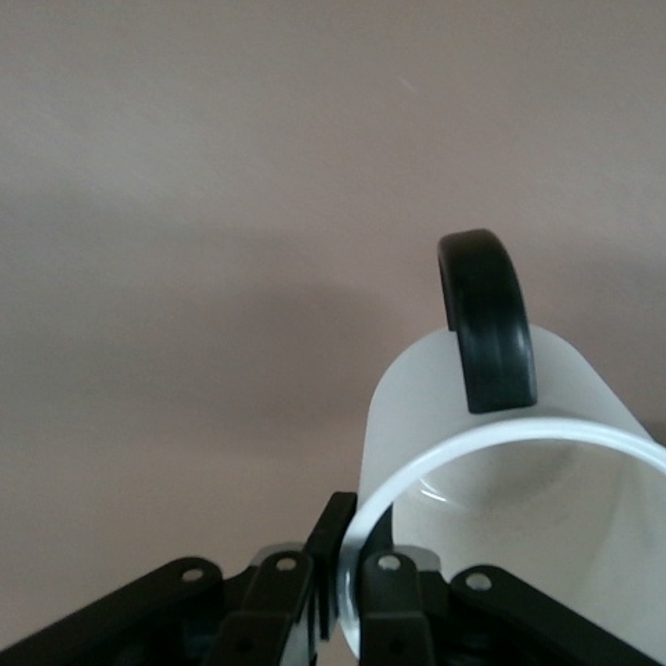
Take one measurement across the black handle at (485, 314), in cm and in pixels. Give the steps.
True size: about 4.6 cm
Edges: (470, 230), (504, 410)
Apparent size = sqrt((504 - 470)^2 + (410 - 230)^2) = 183 px
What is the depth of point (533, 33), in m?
0.30
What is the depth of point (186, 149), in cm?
30.5
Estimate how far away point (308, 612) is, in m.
0.10
